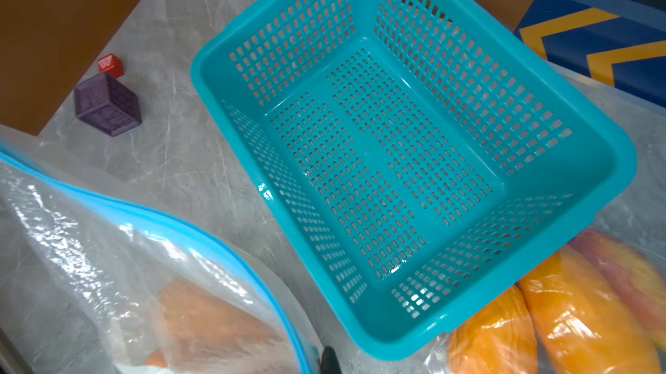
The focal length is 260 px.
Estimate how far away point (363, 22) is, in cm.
35.4
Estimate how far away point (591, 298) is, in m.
0.21
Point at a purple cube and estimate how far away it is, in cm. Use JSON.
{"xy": [107, 106], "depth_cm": 36.6}
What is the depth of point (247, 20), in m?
0.28
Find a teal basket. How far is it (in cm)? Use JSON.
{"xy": [399, 160], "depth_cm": 33.1}
